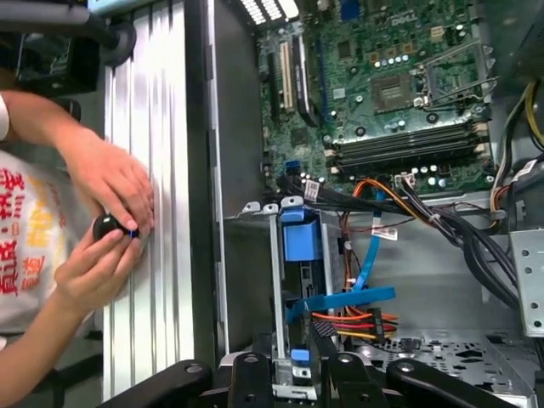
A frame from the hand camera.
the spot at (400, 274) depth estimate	14.5 in
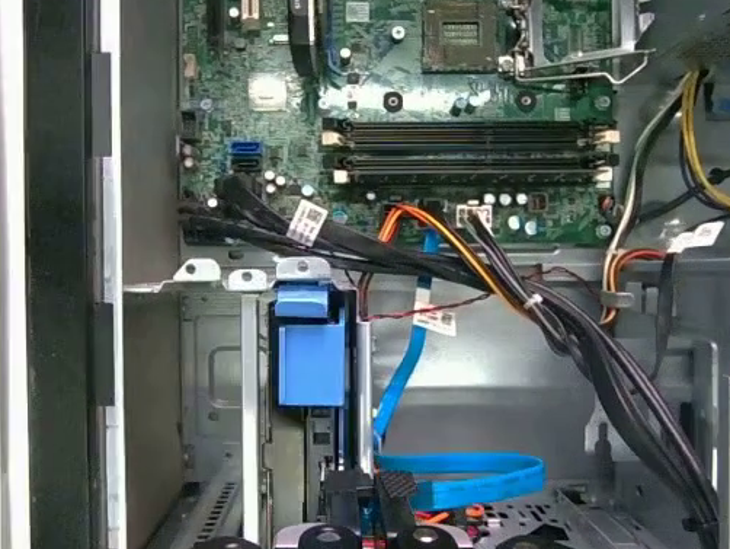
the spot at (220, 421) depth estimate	13.2 in
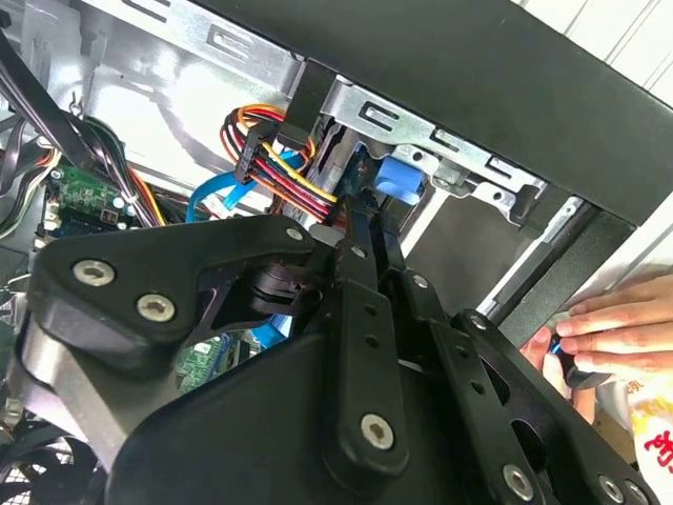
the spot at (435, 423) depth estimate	3.1 in
